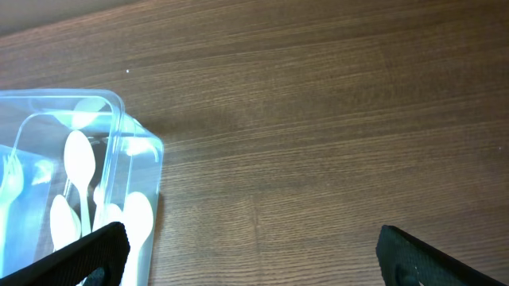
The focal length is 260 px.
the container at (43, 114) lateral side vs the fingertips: left
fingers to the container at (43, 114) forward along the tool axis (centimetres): 15.9
